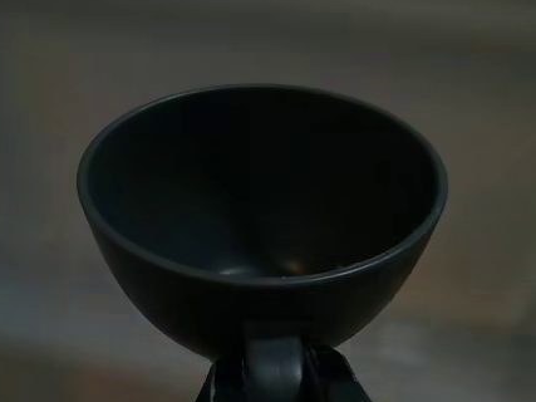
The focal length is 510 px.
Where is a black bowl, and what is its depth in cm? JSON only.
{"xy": [247, 207], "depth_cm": 17.0}
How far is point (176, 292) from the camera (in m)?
0.10
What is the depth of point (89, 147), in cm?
12.2
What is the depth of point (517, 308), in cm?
36.1
